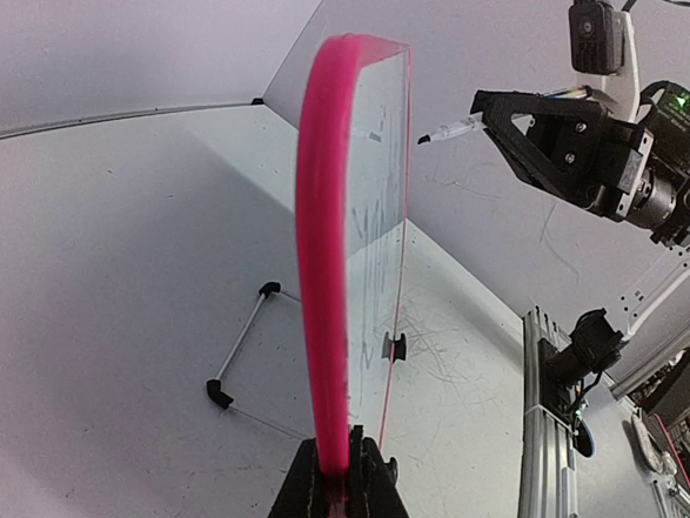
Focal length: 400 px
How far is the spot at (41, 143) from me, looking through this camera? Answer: About 354 mm.
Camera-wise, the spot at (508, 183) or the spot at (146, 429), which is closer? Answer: The spot at (146, 429).
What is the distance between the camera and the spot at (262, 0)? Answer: About 577 mm.
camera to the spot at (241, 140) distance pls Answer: About 626 mm.
